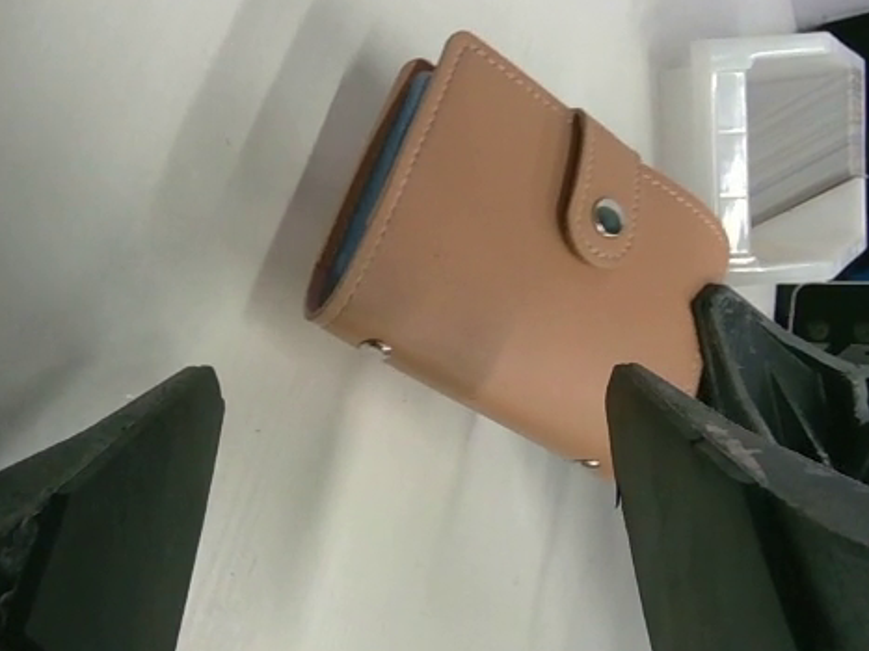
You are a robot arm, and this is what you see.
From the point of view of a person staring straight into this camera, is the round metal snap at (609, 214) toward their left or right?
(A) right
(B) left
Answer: B
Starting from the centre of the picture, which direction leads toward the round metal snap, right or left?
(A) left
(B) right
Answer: B
